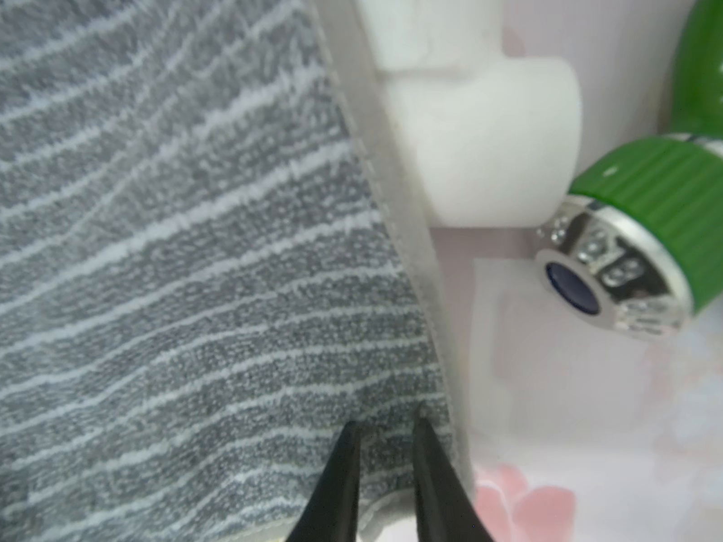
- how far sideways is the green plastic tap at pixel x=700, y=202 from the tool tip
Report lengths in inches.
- 2.4 in to the right, roughly.
